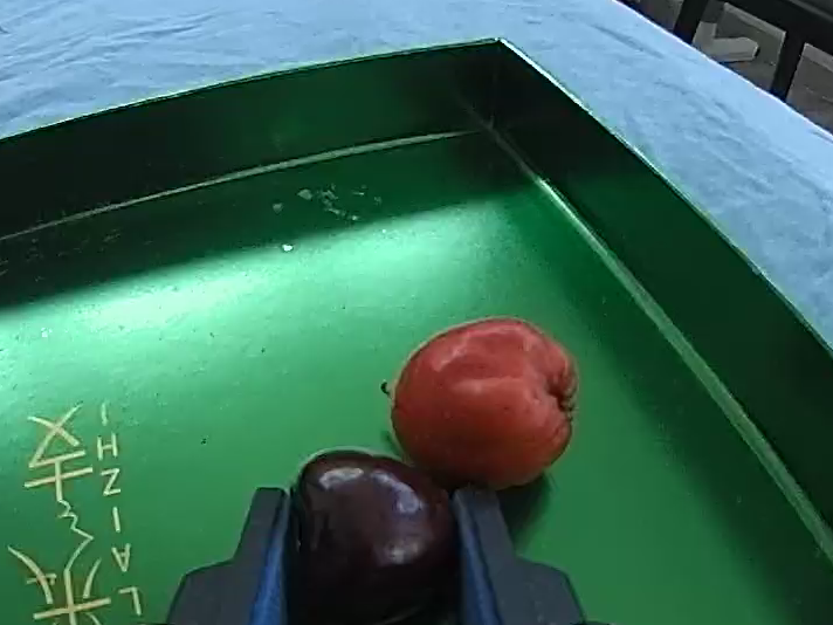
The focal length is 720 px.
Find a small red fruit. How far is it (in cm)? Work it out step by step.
Position in the image: (486, 395)
Endpoints: (393, 390), (572, 411)
Span in the image = sqrt((572 - 393)^2 + (411 - 390)^2) = 180 px
Physical span: about 3.2 cm
Depth = focal length * physical span / span in the image = 720 * 3.2 / 180 = 12.8 cm
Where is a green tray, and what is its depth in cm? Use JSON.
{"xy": [12, 378], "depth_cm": 16.0}
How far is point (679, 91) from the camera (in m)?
0.246
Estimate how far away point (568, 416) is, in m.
0.127
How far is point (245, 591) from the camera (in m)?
0.091
